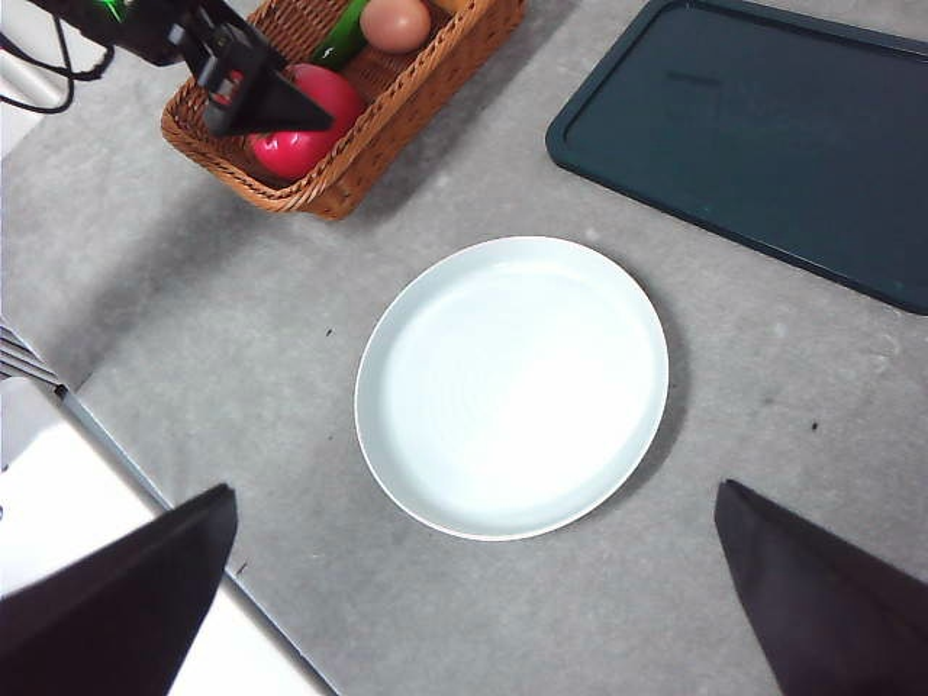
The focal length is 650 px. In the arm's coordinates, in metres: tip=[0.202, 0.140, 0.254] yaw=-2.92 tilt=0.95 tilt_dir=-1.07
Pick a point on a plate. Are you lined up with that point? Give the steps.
Plate: pixel (511, 384)
Spot straight below the gripper: (644, 639)
Error right in the picture ≈ -0.058 m
Error up in the picture ≈ 0.136 m
Picture right, in the arm's axes = (cos(yaw), sin(yaw)) = (cos(-2.92), sin(-2.92)) = (-0.976, -0.220)
Picture up, in the arm's axes = (-sin(yaw), cos(yaw)) = (0.220, -0.976)
Move = error right · picture right + error up · picture up = -0.058 · (-0.976, -0.220) + 0.136 · (0.220, -0.976) = (0.087, -0.120) m
Target = tip + move = (0.202, 0.140) + (0.087, -0.120) = (0.289, 0.020) m
Length of the move = √(0.087² + (-0.120)²) = 0.148 m
Lined up (within 0.02 m)? 0.148 ≥ 0.02, so no
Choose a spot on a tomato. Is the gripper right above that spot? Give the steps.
Tomato: pixel (297, 139)
Spot straight below the gripper: (644, 639)
Error right in the picture ≈ -0.186 m
Error up in the picture ≈ 0.312 m
Picture right, in the arm's axes = (cos(yaw), sin(yaw)) = (cos(-2.92), sin(-2.92)) = (-0.976, -0.220)
Picture up, in the arm's axes = (-sin(yaw), cos(yaw)) = (0.220, -0.976)
Move = error right · picture right + error up · picture up = -0.186 · (-0.976, -0.220) + 0.312 · (0.220, -0.976) = (0.250, -0.264) m
Target = tip + move = (0.202, 0.140) + (0.250, -0.264) = (0.452, -0.124) m
Length of the move = √(0.250² + (-0.264)²) = 0.364 m
Lined up (within 0.02 m)? 0.364 ≥ 0.02, so no
